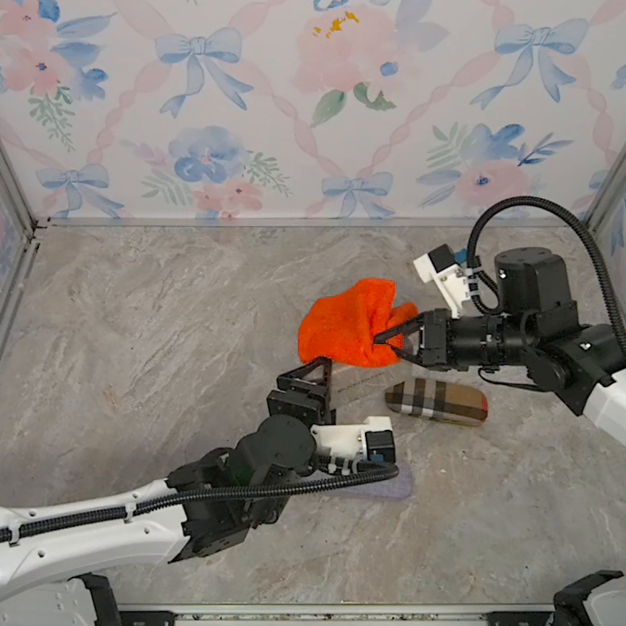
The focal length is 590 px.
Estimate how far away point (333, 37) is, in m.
0.970
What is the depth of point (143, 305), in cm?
110.8
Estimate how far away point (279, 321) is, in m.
1.083
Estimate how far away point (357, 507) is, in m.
0.874
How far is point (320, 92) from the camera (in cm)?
104.6
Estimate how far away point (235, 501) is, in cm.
59.1
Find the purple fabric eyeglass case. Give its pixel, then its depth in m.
(400, 488), 0.854 m
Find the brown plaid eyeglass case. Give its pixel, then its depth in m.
(443, 401), 0.940 m
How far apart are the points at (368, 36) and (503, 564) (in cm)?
82.1
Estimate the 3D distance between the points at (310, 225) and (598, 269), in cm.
72.9
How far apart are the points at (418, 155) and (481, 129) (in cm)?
12.2
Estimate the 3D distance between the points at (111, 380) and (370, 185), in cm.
62.9
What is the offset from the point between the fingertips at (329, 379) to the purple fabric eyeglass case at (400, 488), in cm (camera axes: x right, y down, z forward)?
11.0, 17.2, 9.4
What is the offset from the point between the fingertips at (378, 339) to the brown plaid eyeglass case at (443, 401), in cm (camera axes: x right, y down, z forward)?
13.7, 11.6, 19.8
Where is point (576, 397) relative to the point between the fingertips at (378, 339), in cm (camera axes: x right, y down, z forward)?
15.6, 3.7, -18.3
